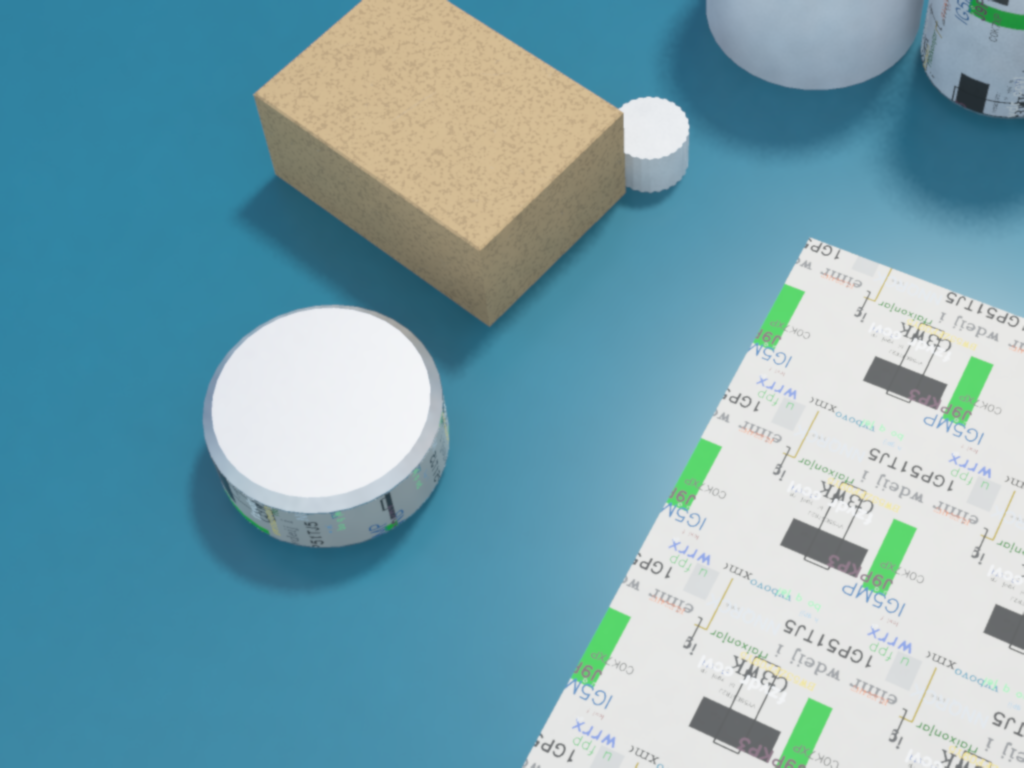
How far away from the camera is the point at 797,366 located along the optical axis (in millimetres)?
706

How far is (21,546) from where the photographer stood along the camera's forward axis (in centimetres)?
68.8

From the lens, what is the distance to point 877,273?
2.380 feet

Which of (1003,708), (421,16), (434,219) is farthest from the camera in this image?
(421,16)

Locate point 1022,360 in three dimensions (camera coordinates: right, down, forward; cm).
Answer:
(18.7, -0.9, 70.2)

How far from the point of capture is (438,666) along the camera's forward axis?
2.146 feet

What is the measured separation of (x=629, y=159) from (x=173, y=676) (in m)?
0.260

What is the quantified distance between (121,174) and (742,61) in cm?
25.6

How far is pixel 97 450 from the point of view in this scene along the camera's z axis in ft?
2.320

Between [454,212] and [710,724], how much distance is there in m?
0.202

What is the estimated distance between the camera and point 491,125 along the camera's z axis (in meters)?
0.709

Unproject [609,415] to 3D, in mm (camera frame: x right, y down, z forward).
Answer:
(36, 12, 701)

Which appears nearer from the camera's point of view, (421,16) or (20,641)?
(20,641)

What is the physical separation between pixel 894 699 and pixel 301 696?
0.200 m

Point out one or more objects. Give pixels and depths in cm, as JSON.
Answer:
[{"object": "box", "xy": [445, 147], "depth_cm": 70.5}, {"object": "can", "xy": [327, 426], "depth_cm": 66.5}]

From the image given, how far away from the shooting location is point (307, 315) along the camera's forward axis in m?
0.690

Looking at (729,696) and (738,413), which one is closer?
(729,696)

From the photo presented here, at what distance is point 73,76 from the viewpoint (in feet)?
2.631
